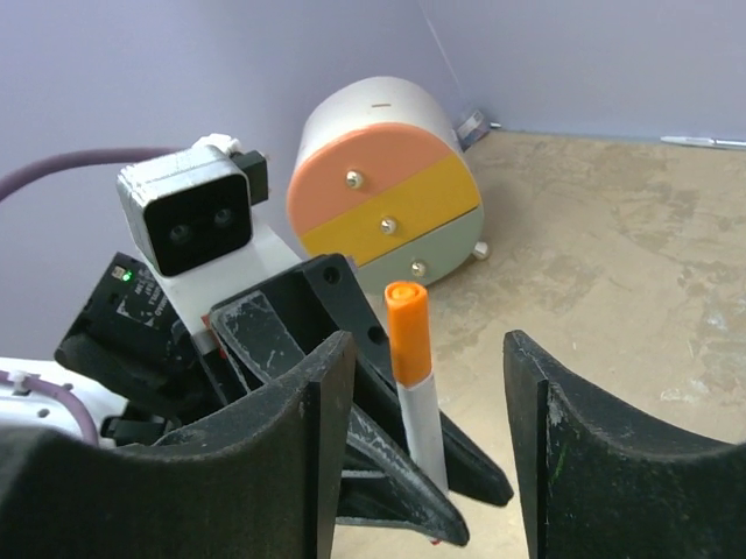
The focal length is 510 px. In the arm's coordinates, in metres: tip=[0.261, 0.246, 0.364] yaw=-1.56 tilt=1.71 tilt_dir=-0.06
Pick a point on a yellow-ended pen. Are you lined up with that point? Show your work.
Yellow-ended pen: at (405, 294)
Where the gripper would land if lowered vertically: (428, 339)
Offset right in the image ≈ 0.001 m
Offset up in the image ≈ 0.004 m
Image right, in the arm's axes = (cos(yaw), sin(yaw)) = (cos(-1.56), sin(-1.56)) = (0.011, -1.000)
Image up, in the arm's axes = (-sin(yaw), cos(yaw)) = (1.000, 0.011)
Move = offset right · image right + offset up · image up = 0.001 · (0.011, -1.000) + 0.004 · (1.000, 0.011) = (0.004, -0.001) m
Target = tip + move = (0.261, 0.246) + (0.004, -0.001) = (0.265, 0.245) m
Distance to move = √(0.004² + (-0.001)²) = 0.004 m
Lined up (within 0.02 m)? 0.004 < 0.02, so yes
